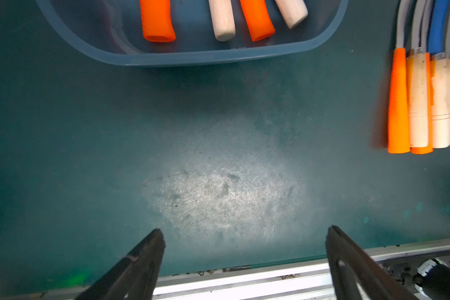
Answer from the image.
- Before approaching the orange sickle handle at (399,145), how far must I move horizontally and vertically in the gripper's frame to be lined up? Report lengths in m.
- Move the gripper 0.243m right and 0.024m down.
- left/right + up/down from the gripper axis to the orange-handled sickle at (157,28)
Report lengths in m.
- Go 0.083m left and 0.111m up.
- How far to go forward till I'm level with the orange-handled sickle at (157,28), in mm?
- Around 142mm forward.
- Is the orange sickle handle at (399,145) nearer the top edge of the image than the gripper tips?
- Yes.
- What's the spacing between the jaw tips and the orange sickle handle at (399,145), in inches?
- About 11.6in from the orange sickle handle at (399,145).
